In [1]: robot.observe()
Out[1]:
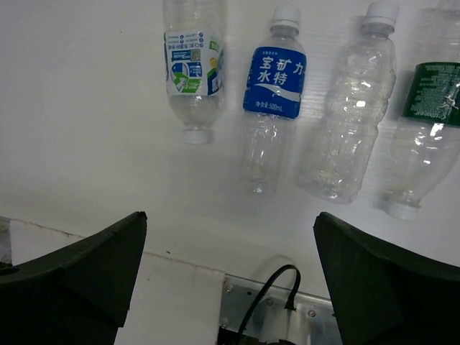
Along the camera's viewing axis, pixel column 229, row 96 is 372 mm out.
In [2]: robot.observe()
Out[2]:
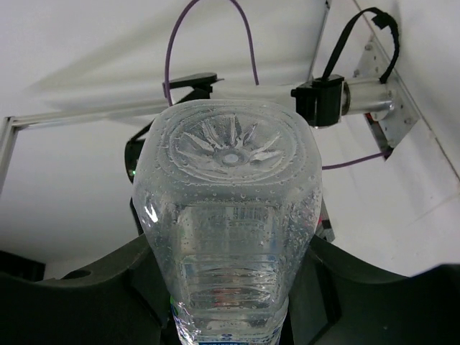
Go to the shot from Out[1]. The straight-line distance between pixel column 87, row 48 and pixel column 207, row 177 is 259 mm.
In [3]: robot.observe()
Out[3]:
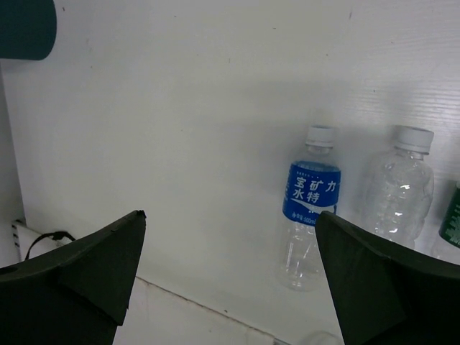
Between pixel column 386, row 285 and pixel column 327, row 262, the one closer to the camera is pixel column 386, row 285.
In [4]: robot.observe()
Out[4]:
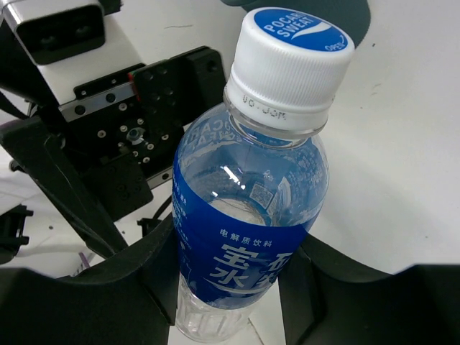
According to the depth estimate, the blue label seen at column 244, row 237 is 87 mm from the camera.
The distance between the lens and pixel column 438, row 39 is 460 mm.
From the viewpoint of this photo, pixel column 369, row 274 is 69 mm away.
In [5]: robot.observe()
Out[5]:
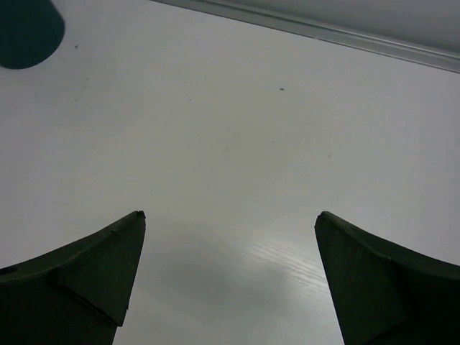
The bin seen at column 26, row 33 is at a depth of 503 mm.
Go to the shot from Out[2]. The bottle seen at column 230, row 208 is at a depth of 82 mm.
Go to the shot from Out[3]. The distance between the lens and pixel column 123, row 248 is 120 mm.
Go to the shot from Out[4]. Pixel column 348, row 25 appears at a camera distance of 501 mm.
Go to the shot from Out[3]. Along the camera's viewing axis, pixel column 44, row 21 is 550 mm out.
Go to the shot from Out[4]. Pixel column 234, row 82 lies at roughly 81 mm from the camera.
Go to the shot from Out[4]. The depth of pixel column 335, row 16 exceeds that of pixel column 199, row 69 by 285 mm.
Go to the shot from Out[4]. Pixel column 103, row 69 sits 178 mm from the camera.
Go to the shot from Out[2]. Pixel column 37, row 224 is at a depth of 1620 mm.
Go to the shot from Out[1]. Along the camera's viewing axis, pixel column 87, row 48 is 410 mm out.
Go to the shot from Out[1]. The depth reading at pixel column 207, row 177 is 401 mm.
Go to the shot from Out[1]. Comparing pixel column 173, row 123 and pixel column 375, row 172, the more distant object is pixel column 173, row 123.
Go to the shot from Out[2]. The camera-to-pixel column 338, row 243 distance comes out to 831 mm.
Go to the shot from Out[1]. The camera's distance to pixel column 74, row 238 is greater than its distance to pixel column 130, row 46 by 86 mm.
